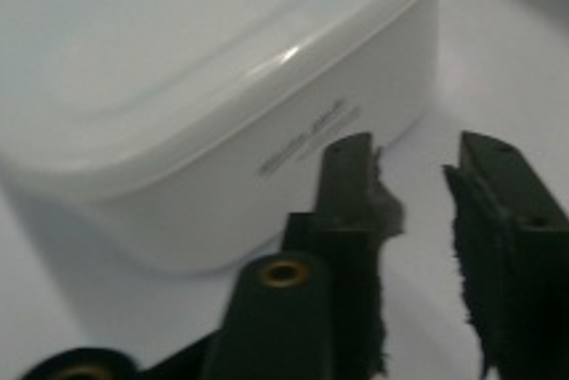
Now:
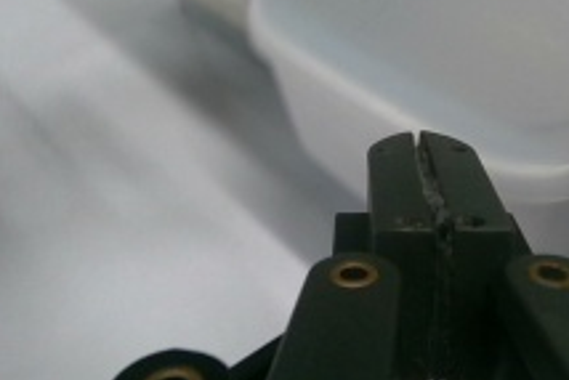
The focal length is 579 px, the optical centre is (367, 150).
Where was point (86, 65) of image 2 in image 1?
out of view
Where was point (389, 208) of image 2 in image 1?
on the gripper
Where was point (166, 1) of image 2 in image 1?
out of view
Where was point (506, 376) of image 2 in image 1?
on the gripper
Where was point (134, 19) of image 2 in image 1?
out of view
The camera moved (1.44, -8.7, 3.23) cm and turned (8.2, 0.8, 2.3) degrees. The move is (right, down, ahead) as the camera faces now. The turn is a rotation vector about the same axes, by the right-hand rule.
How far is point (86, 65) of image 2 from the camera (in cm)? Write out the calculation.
Match in image 1: out of view, so can't triangulate
Estimated depth ≈ 29.5 cm
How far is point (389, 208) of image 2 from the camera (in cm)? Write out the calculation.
Match in image 1: it moves with the camera, so can't triangulate
Estimated depth ≈ 8.3 cm
